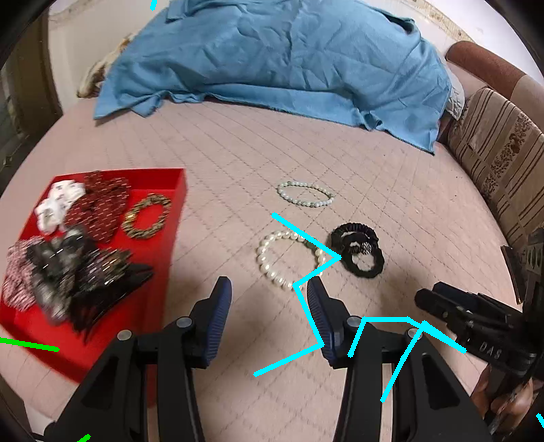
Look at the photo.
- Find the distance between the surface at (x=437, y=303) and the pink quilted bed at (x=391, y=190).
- Around 224 millimeters.
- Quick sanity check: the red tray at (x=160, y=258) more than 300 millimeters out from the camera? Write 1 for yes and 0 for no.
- 0
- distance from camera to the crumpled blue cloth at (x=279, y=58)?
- 351 millimeters, roughly.
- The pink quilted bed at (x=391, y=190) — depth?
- Around 303 millimeters.
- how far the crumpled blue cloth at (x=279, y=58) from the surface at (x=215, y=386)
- I'd say 555 millimeters.
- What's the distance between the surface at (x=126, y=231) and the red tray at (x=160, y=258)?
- Best guess: 70 millimeters.
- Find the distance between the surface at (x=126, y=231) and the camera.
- That's 183 millimeters.
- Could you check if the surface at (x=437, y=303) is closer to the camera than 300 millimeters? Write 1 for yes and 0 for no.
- 1
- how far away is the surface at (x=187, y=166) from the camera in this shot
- Its depth is about 268 millimeters.
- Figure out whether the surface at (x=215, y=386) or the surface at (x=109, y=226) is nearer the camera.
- The surface at (x=215, y=386) sits closer.
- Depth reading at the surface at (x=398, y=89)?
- It's 394 millimeters away.
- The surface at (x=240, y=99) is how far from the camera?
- The camera is 408 millimeters from the surface at (x=240, y=99).
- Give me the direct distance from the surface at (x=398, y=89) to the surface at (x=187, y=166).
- I get 564 millimeters.
